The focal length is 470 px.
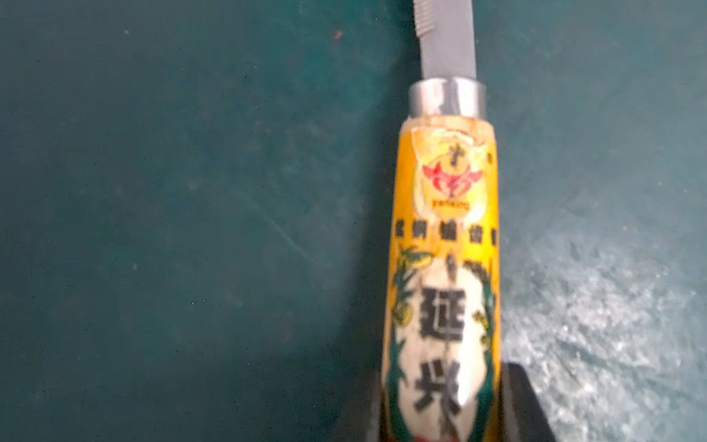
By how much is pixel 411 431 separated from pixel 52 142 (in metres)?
0.086

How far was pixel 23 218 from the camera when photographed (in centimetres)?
10.3

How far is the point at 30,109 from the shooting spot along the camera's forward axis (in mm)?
104

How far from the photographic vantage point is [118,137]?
10.4 centimetres

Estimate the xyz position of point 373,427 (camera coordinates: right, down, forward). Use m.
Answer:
(0.004, 0.028, 0.075)

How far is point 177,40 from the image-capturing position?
104mm

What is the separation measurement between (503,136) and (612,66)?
0.112ft

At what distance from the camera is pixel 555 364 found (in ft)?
0.335

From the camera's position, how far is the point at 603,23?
0.104 m

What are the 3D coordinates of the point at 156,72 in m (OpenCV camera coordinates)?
(-0.041, -0.030, 0.104)

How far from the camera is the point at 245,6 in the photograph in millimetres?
104

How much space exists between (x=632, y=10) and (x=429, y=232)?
8.2 cm

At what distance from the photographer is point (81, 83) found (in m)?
0.104

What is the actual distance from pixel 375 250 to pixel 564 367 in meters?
0.048

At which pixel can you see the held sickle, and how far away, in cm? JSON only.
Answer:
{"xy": [444, 239], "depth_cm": 7.8}
